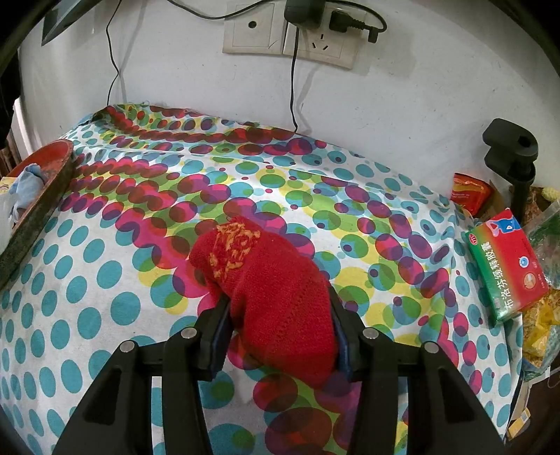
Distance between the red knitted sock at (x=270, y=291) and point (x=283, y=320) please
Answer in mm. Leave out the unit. 14
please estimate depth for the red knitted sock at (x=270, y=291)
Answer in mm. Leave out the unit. 88
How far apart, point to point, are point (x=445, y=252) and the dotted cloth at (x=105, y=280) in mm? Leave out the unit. 283
